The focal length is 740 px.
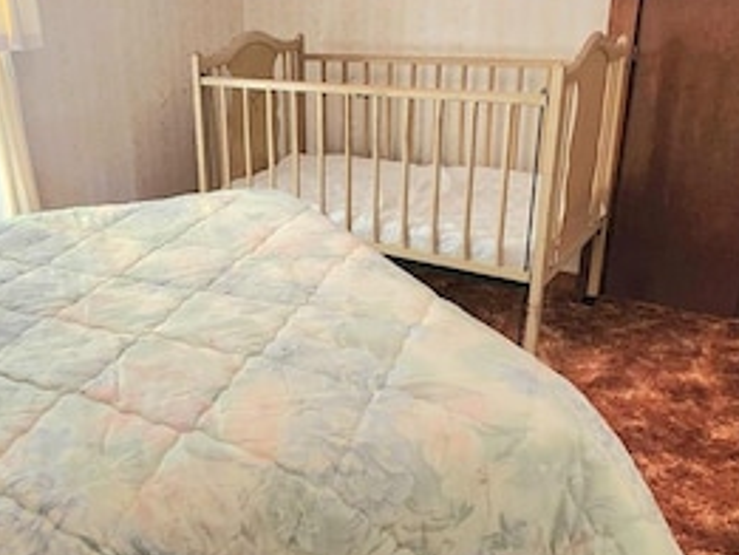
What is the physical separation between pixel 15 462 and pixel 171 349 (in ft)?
1.14

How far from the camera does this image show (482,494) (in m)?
1.10

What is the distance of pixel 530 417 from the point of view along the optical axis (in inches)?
45.7

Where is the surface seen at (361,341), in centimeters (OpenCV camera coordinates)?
(-2, 11, 127)

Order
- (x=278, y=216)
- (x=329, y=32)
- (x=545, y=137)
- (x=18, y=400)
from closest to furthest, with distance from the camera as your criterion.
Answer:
(x=18, y=400) → (x=278, y=216) → (x=545, y=137) → (x=329, y=32)

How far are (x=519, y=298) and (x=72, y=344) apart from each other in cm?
218

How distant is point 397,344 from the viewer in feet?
4.15

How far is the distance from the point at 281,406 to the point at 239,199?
966 mm

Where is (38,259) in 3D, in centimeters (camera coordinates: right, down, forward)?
(-76, -4, 159)

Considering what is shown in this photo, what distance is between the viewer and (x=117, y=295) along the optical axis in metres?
1.41

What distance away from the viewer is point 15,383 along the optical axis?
1092 millimetres

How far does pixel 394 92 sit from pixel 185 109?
4.16 feet

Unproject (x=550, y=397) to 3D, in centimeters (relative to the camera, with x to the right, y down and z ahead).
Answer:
(27, 18, 123)

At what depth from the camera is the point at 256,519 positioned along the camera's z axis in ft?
3.05

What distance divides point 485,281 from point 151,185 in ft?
4.89

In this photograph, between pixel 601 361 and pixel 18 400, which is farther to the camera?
pixel 601 361

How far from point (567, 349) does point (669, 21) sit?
46.0 inches

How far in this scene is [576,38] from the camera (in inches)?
114

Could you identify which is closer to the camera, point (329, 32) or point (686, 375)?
point (686, 375)

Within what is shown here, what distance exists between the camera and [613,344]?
2828 millimetres

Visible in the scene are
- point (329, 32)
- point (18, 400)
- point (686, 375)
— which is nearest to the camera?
point (18, 400)

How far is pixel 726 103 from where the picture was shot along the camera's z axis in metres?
2.76

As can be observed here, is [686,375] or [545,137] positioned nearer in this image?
[545,137]
